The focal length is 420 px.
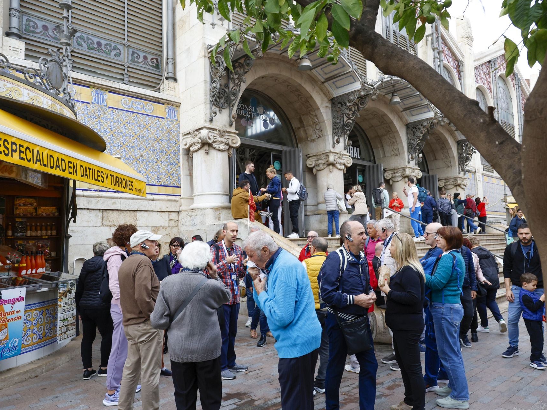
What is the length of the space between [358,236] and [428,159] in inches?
681

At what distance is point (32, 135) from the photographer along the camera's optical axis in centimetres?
507

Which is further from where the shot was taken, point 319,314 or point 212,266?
point 319,314

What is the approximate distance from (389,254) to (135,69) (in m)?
8.81

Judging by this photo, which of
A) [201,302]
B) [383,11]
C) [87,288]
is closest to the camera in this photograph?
[201,302]

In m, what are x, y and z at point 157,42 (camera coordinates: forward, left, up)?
(11.45, 3.12, 4.38)

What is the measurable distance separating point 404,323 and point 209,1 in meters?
3.55

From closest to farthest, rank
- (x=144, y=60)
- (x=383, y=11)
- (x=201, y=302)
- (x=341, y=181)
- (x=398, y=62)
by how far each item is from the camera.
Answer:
(x=398, y=62) < (x=201, y=302) < (x=383, y=11) < (x=144, y=60) < (x=341, y=181)

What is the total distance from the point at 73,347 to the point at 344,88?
33.8 feet

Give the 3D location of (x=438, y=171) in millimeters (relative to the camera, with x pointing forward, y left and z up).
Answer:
(19289, -7619, 1559)

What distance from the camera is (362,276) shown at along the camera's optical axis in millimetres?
3727

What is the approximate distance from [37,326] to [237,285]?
9.06 feet

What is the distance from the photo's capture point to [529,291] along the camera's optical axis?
17.1 ft

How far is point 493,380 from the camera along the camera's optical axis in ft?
15.6

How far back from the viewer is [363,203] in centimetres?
1144

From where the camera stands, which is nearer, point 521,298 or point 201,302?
point 201,302

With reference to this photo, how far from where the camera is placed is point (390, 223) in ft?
19.4

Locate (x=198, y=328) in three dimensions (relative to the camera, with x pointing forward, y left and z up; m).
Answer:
(3.25, 0.57, -0.95)

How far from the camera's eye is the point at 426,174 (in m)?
19.2

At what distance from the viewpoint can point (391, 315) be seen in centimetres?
377

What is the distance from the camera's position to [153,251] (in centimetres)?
420

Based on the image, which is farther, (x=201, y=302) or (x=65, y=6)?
(x=65, y=6)

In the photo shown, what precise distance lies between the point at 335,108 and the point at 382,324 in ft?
29.0
